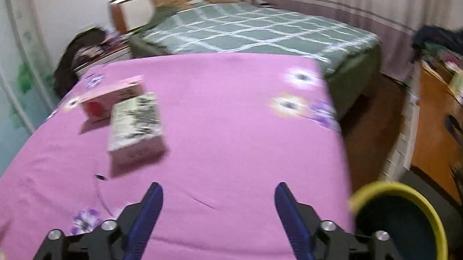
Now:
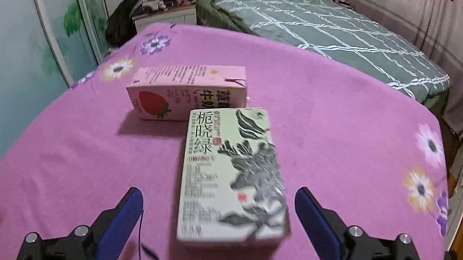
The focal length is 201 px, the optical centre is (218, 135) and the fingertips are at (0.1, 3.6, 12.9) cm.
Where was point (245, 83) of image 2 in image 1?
[141, 82]
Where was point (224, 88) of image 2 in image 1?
[129, 88]
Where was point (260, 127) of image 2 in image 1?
[148, 99]
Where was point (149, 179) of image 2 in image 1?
[99, 147]
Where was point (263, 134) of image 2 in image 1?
[149, 102]
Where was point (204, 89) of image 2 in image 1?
[119, 91]
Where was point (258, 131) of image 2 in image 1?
[146, 101]
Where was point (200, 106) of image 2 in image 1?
[120, 102]
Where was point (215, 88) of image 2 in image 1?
[124, 89]
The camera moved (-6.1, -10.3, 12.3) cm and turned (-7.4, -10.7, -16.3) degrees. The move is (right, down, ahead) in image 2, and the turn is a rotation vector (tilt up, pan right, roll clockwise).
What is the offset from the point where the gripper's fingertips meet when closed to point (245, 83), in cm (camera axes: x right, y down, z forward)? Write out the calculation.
Match in image 1: (141, 82)
Lens distortion: too large to triangulate
Depth by eye ≈ 17.7 cm
Right of the camera ≈ 2.5 cm
Down from the camera ≈ -4.8 cm
Offset = (right, down, depth) - fingertips = (2.5, -4.8, 17.7) - (0.1, 3.6, 12.9) = (2.4, -8.4, 4.8) cm
Between the fingers? no
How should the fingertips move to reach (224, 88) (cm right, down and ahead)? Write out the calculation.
Match in image 1: (129, 88)
Lens distortion: too large to triangulate
Depth by eye ≈ 17.5 cm
Right of the camera = (x - centre x) · depth / focal length = (224 - 218) · 17.5 / 201 = 0.5 cm
Down from the camera = (y - centre y) · depth / focal length = (88 - 135) · 17.5 / 201 = -4.1 cm
Offset = (right, down, depth) - fingertips = (0.5, -4.1, 17.5) - (0.1, 3.6, 12.9) = (0.4, -7.7, 4.6) cm
Between the fingers? no
